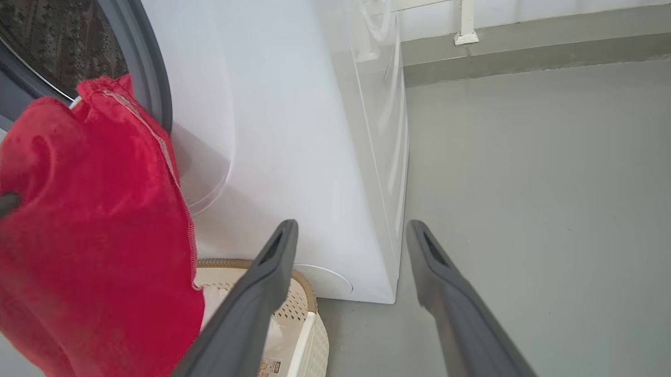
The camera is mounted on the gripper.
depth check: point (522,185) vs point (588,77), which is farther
point (588,77)
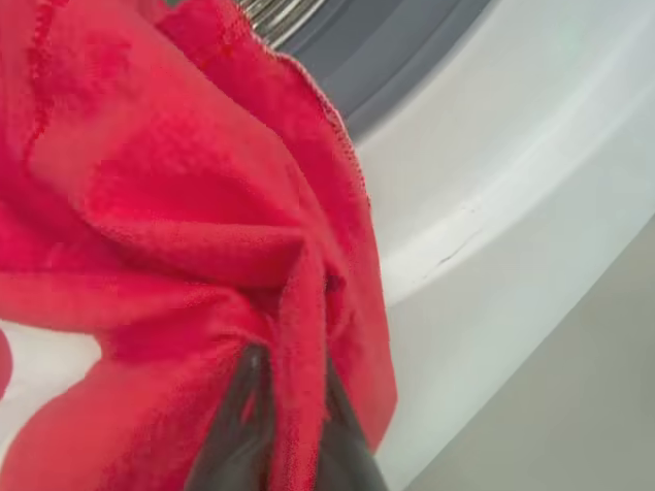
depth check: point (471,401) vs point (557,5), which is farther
point (471,401)
